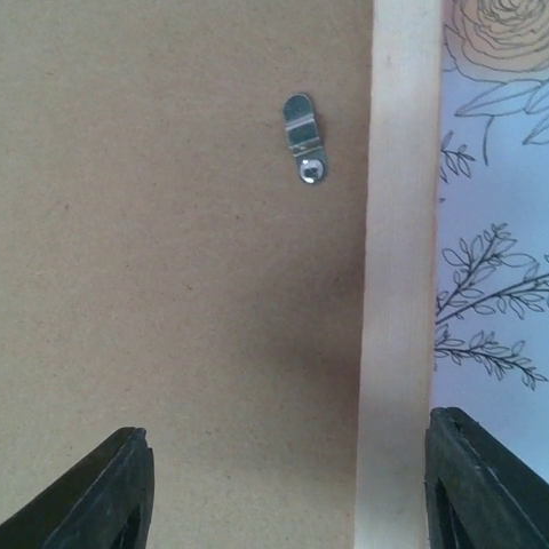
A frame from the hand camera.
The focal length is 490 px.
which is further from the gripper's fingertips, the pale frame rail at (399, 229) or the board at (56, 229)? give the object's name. The board
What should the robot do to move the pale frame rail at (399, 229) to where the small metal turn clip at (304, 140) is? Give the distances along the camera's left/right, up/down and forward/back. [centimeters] Left by 1.9 cm / up by 2.5 cm / forward by 2.1 cm
